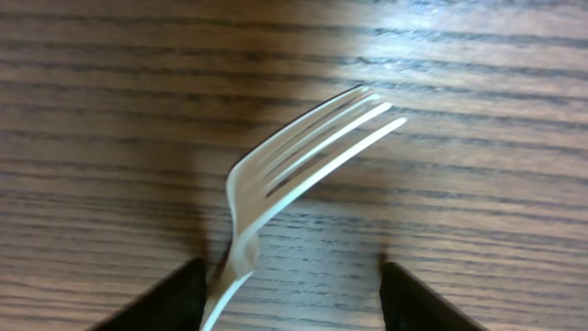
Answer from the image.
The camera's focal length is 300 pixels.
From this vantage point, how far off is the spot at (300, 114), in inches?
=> 3.1 inches
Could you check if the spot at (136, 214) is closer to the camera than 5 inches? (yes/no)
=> Yes
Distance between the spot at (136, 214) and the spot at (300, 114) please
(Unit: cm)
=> 6.0 centimeters
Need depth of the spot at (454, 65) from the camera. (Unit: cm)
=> 7.3 centimeters
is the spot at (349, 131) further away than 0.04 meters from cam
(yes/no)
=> Yes
